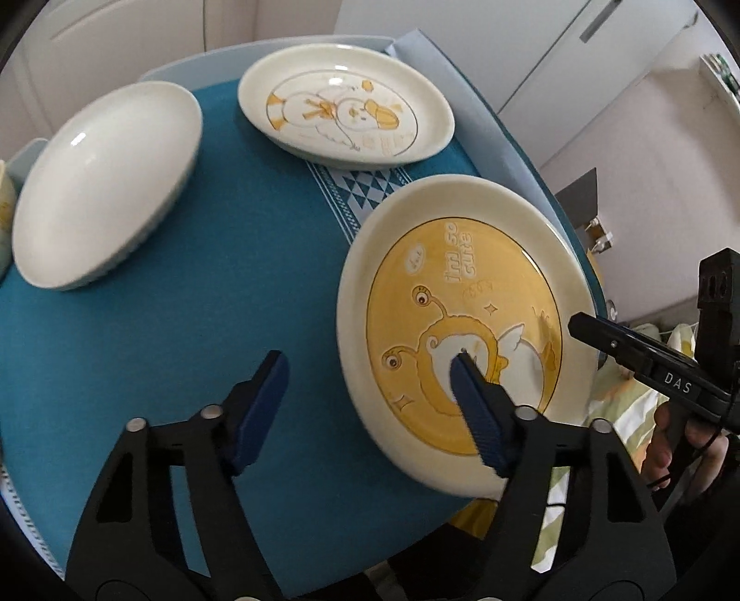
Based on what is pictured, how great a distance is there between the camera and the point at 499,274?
0.170m

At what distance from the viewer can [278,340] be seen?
0.130 meters

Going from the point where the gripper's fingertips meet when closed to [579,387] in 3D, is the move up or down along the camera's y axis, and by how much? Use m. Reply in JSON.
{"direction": "down", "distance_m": 0.035}

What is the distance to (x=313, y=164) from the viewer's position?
0.561 ft

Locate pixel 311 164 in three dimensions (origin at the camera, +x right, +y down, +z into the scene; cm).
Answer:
(-3.7, -8.1, 17.0)

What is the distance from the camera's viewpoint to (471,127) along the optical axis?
22.4cm

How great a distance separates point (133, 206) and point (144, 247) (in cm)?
2.7

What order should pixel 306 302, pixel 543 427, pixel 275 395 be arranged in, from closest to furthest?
1. pixel 543 427
2. pixel 275 395
3. pixel 306 302

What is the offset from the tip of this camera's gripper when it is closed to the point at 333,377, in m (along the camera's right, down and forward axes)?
(-0.017, 0.009, 0.003)

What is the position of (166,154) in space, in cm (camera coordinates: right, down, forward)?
(-12.8, -8.4, 13.0)

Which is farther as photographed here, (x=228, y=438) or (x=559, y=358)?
(x=559, y=358)

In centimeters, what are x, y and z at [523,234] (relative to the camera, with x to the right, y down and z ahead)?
(10.9, -3.8, 17.6)

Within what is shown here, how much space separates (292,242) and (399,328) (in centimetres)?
7.3

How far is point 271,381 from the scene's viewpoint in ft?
0.287

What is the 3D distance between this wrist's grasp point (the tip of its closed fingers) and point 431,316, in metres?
0.046

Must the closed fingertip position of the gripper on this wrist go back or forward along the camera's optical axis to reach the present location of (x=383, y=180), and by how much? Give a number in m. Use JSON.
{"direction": "forward", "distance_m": 0.056}

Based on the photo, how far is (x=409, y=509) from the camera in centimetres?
11.9

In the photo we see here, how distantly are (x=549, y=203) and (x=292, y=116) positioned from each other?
22.2 centimetres

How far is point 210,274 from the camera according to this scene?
12.9cm

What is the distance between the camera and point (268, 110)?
0.176 metres

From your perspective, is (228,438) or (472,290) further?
(472,290)

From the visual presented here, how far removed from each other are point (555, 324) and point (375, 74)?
274 mm

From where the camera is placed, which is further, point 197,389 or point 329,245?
point 329,245

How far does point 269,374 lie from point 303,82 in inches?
9.38

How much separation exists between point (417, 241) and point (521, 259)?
0.080m

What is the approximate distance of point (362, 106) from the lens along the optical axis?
207mm

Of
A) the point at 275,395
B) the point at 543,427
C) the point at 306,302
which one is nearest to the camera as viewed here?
the point at 543,427
